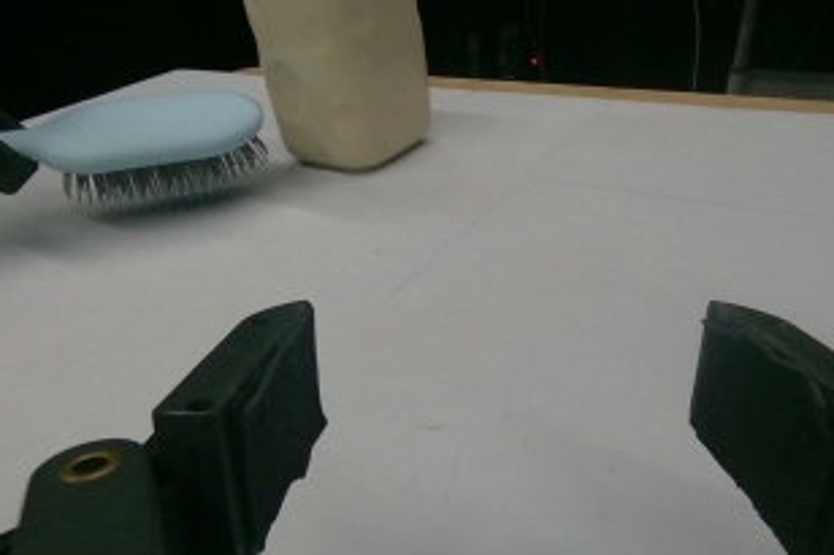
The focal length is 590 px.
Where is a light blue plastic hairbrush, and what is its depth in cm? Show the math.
Position in the image: (147, 147)
Edge pixels: (40, 160), (255, 134)
Span in the image = sqrt((255 - 40)^2 + (160 - 134)^2) = 217 px
Actual span ≈ 10.8 cm
Depth = focal length * actual span / span in the image = 590 * 10.8 / 217 = 29.4 cm
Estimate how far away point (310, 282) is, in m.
0.264
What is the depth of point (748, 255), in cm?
24.8
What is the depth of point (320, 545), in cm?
15.6
